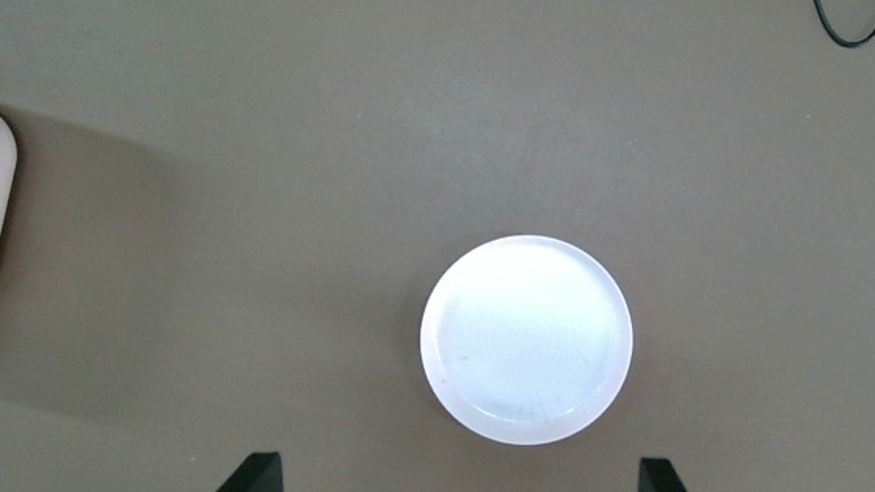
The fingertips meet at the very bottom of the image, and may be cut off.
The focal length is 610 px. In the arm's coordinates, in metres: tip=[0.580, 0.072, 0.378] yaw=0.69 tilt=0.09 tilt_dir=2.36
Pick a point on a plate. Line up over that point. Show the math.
Plate: pixel (527, 336)
Going straight down, the gripper lands at: (493, 306)
Error right in the picture: about 0.030 m
Error up in the picture: about -0.027 m
Picture right, in the arm's axes = (cos(yaw), sin(yaw)) = (cos(0.69), sin(0.69)) = (0.771, 0.637)
Picture up, in the arm's axes = (-sin(yaw), cos(yaw)) = (-0.637, 0.771)
Move = error right * picture right + error up * picture up = 0.030 * (0.771, 0.637) + (-0.027) * (-0.637, 0.771) = (0.040, -0.002) m
Goal = tip + move = (0.580, 0.072) + (0.040, -0.002) = (0.620, 0.070) m
Length of the move = sqrt(0.040^2 + (-0.002)^2) = 0.040 m
Lined up before moving (within 0.02 m)? 0.040 >= 0.02, so no
